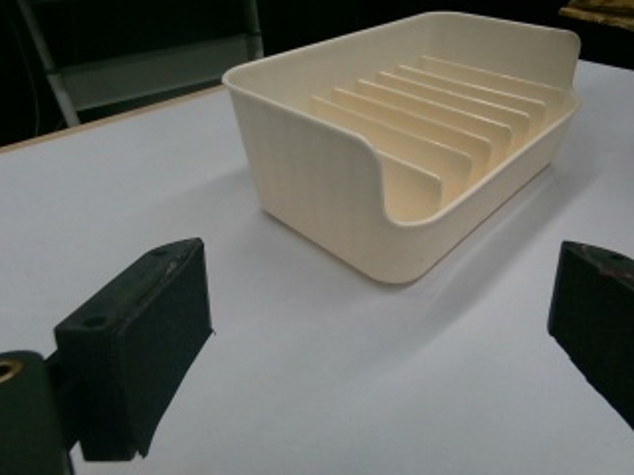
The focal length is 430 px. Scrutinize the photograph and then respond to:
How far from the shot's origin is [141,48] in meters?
1.53

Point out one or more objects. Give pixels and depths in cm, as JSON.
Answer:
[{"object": "rack tray", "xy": [335, 169], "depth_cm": 21.0}]

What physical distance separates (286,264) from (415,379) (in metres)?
0.10

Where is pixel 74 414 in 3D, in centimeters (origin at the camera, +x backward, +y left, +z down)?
(-6.7, 3.7, 2.7)

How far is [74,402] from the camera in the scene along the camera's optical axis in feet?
0.22

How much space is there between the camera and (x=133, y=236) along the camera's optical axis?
11.36 inches

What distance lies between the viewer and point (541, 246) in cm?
26.2

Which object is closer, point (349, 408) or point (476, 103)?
point (349, 408)

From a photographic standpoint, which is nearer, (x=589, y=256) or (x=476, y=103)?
(x=589, y=256)

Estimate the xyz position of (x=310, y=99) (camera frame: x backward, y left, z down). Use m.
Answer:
(-0.299, 0.004, -0.096)

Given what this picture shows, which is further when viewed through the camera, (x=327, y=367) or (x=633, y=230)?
(x=633, y=230)

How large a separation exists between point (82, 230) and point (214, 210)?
0.287ft

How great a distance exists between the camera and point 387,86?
33.2 cm

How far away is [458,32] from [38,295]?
14.08 inches

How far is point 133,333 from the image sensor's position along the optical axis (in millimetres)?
70

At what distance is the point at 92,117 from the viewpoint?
1535 mm

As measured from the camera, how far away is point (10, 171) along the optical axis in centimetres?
36.1

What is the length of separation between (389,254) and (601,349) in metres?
0.14
